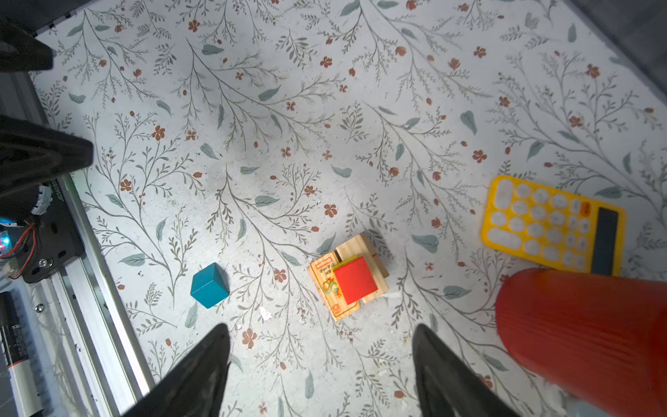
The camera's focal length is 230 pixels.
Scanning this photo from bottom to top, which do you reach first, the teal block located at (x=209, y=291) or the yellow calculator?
The teal block.
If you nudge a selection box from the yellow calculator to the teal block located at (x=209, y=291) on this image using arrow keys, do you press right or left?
Left.
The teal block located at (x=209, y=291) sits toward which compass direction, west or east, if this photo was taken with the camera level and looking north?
West.
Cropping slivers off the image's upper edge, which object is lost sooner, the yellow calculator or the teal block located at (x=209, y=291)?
The yellow calculator.
